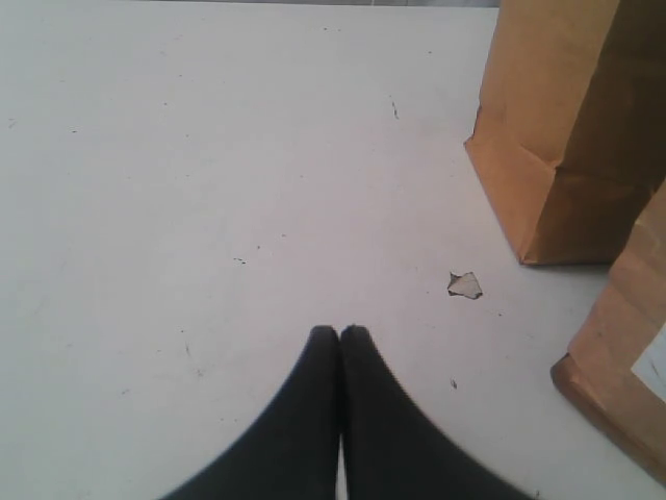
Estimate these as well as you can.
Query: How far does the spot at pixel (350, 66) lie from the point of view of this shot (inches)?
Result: 21.1 inches or so.
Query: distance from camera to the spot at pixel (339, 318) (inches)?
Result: 11.5 inches from the camera.
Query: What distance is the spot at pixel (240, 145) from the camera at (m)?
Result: Approximately 0.422 meters.
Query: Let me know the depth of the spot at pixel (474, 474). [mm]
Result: Maybe 64 millimeters.
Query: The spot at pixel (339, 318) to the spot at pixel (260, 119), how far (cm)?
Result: Best guess: 23.0 centimeters.
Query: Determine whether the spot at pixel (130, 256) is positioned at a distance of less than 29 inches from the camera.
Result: Yes.
